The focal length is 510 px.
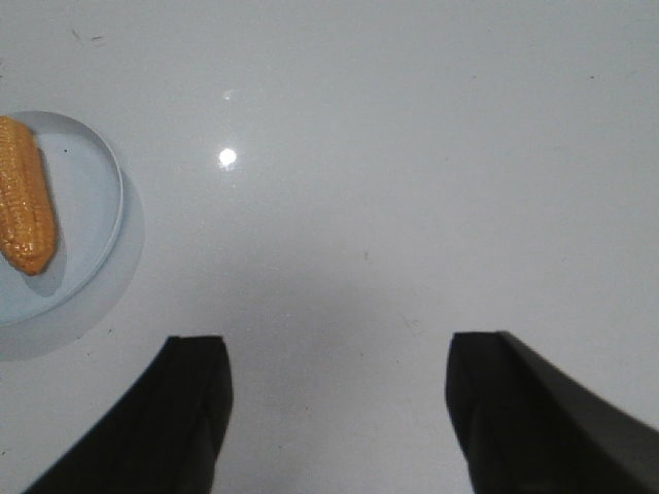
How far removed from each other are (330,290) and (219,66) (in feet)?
0.769

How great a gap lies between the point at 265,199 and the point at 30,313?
198 millimetres

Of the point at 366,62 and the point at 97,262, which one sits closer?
the point at 97,262

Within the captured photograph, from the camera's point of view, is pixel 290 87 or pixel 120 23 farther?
pixel 120 23

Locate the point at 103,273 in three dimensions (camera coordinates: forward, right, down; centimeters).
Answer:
(40.0, -17.5, 3.0)

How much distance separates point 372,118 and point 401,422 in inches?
9.64

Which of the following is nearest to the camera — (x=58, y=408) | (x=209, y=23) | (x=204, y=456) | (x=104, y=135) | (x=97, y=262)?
(x=204, y=456)

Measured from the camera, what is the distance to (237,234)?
406mm

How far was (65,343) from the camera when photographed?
38.2 cm

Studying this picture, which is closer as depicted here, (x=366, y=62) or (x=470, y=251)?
(x=470, y=251)

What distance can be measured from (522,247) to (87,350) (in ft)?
1.104

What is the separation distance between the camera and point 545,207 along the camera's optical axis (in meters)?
0.400

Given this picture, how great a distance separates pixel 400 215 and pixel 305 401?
6.25 inches

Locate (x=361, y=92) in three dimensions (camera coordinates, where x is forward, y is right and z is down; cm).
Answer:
(44.7, 3.1, -12.6)

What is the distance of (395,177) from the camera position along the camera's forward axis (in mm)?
416

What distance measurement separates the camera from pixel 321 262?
0.394 metres

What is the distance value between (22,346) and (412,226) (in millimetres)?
309

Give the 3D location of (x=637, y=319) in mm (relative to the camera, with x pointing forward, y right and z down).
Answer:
(366, 223, 60)

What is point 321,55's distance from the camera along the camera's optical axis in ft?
1.520

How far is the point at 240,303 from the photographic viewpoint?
0.386 metres

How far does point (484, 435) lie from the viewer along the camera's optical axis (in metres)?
0.090

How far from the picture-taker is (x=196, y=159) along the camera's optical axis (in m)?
0.432

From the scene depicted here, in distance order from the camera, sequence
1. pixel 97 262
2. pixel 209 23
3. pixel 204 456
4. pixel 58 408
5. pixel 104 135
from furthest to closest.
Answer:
1. pixel 209 23
2. pixel 104 135
3. pixel 97 262
4. pixel 58 408
5. pixel 204 456
